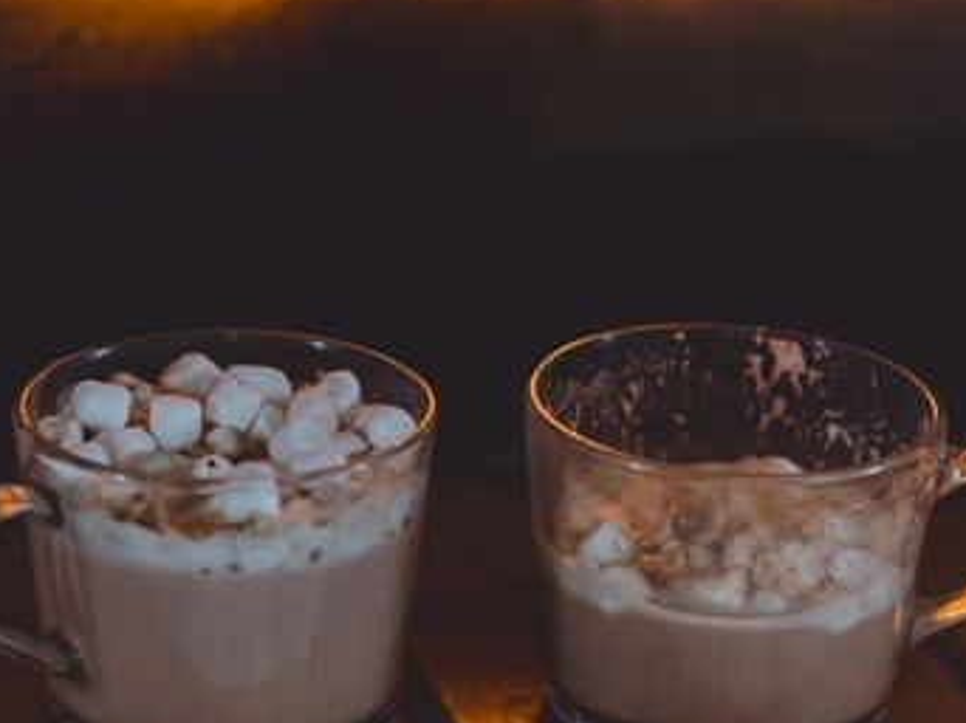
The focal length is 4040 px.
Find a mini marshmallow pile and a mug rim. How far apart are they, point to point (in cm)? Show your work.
Mini marshmallow pile: pixel (224, 427), depth ≈ 90.9 cm
Mug rim: pixel (193, 343), depth ≈ 95.6 cm
Offset across the image ≈ 1.9 cm
Depth offset = 95.6 - 90.9 = 4.7 cm
Straight-line distance = √(offset across the image² + depth offset²) = √(1.9² + 4.7²) = 5.1 cm
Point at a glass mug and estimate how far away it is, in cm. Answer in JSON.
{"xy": [747, 538], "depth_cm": 89.2}
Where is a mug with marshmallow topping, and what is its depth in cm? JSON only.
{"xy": [210, 546], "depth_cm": 87.1}
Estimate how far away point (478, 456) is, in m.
1.080
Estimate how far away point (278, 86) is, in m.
1.039
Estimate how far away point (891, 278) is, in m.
1.090
